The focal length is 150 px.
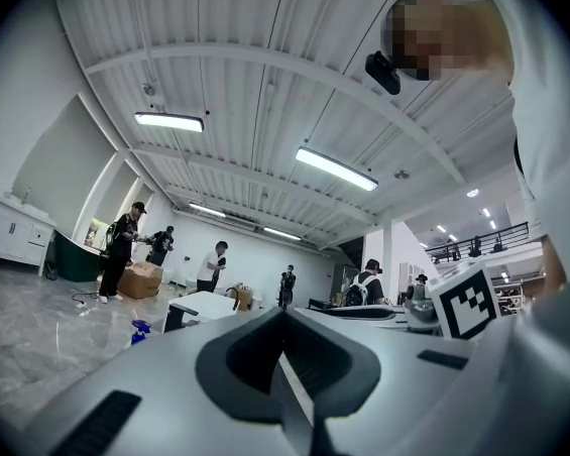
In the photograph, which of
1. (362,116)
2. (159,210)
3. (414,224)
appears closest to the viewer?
(362,116)

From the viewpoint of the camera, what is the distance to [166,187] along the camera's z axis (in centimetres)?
371.1

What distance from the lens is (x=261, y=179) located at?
2710 mm

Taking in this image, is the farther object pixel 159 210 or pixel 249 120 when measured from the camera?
pixel 159 210

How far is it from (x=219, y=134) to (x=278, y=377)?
2771mm

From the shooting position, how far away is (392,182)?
84.30 inches

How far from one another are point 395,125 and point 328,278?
4420 mm

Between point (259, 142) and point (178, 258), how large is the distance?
4.396m

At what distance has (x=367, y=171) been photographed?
6.941ft

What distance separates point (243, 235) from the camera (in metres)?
4.743

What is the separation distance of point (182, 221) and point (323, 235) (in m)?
4.576

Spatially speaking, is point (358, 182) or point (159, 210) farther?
point (159, 210)

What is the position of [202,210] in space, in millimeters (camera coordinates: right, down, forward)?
(-2647, -588, 4507)

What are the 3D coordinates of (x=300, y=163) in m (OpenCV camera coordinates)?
(0.244, -1.034, 2.355)

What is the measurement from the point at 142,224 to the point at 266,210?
3.606 metres

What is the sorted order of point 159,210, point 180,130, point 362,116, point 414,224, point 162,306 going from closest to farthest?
point 362,116 < point 180,130 < point 162,306 < point 414,224 < point 159,210

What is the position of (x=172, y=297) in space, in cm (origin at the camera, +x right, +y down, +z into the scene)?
(-278.8, 168.2, 300.4)

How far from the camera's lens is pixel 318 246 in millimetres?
4749

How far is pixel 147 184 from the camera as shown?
3174 mm

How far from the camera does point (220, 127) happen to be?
1.906 m

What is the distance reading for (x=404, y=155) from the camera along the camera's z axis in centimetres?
164.9

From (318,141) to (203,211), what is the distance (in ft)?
13.673

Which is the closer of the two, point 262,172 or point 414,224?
point 262,172
